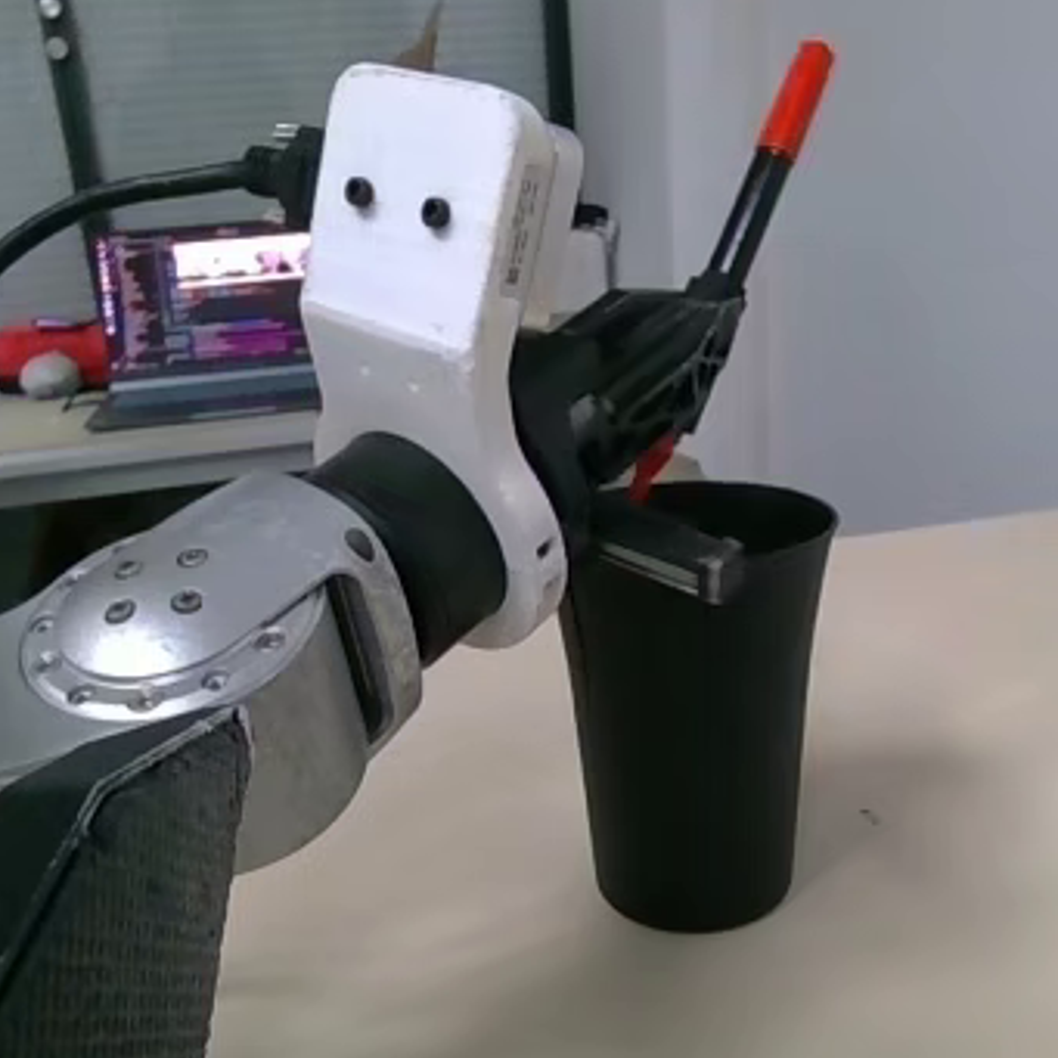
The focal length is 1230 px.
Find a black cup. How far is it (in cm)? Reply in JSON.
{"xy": [702, 708], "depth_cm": 30.8}
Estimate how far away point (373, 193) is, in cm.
22.0
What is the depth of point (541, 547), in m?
0.244
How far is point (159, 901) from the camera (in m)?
0.079
